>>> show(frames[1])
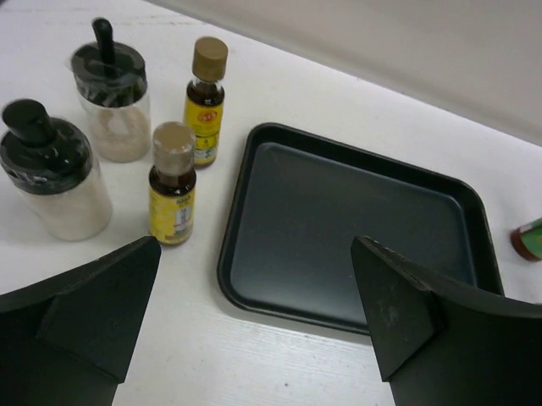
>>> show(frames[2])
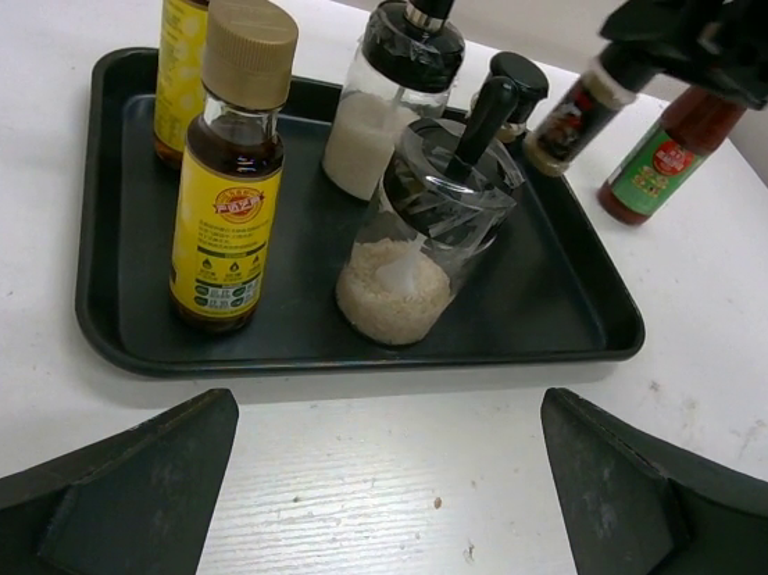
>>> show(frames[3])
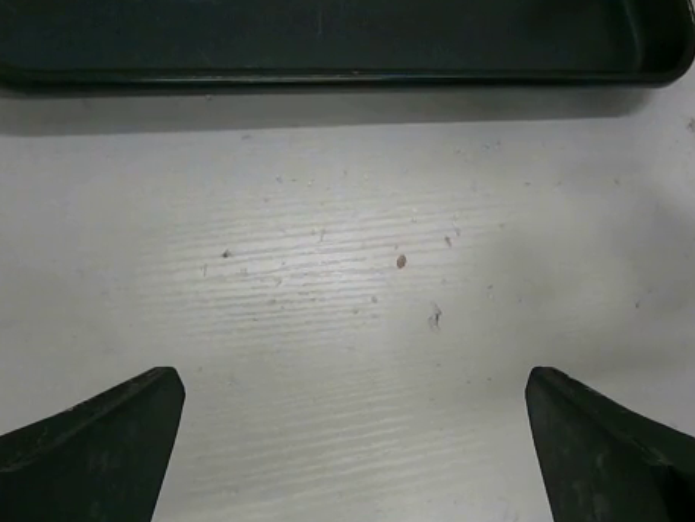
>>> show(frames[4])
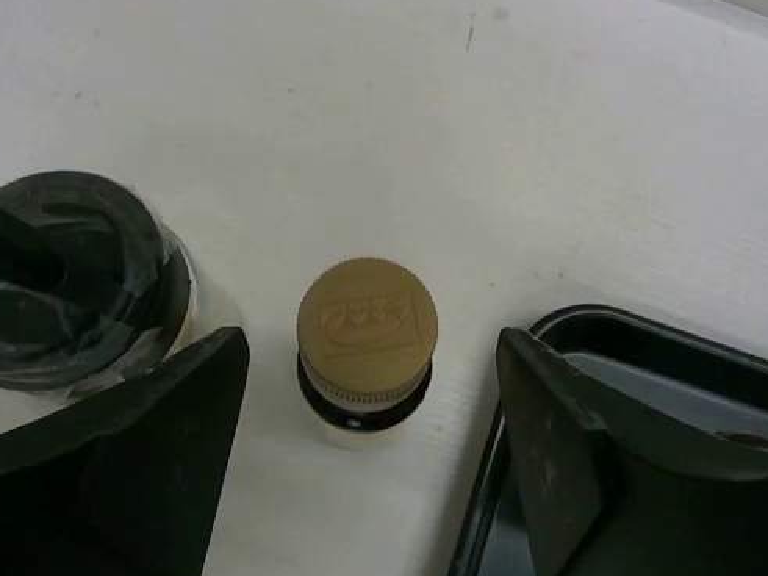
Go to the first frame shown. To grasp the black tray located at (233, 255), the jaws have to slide left.
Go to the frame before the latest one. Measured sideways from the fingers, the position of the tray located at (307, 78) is 19 millimetres left.
